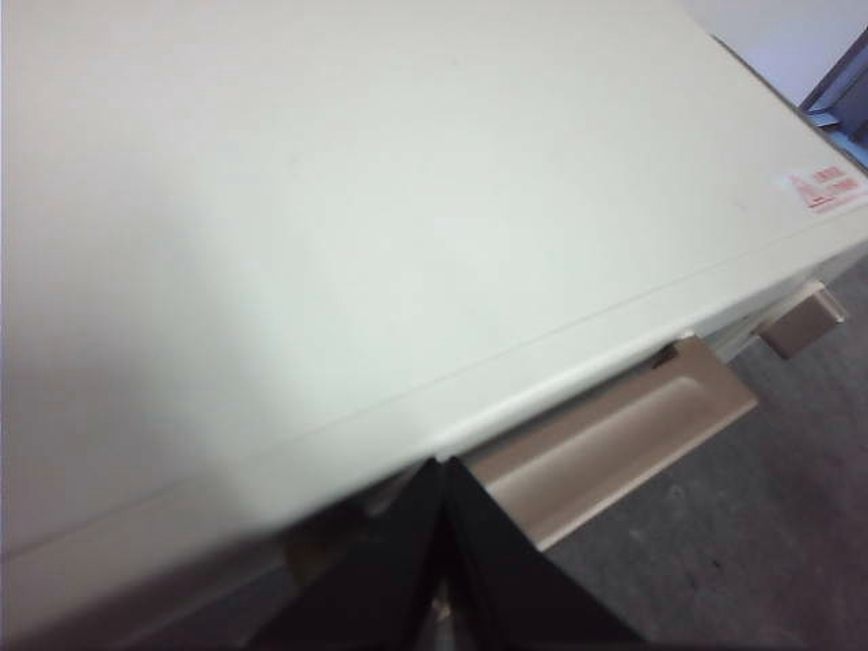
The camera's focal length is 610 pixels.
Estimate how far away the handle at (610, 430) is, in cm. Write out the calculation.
Physical size ≈ 2.3 cm
Edges: (589, 398), (645, 480)
Size in pixels = √((645 - 589)² + (480 - 398)²) = 99 px
Distance from the camera = focal length × physical size / size in pixels = 610 × 2.3 / 99 = 14.2 cm
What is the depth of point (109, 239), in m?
0.12
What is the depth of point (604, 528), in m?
0.37
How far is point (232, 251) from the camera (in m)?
0.13
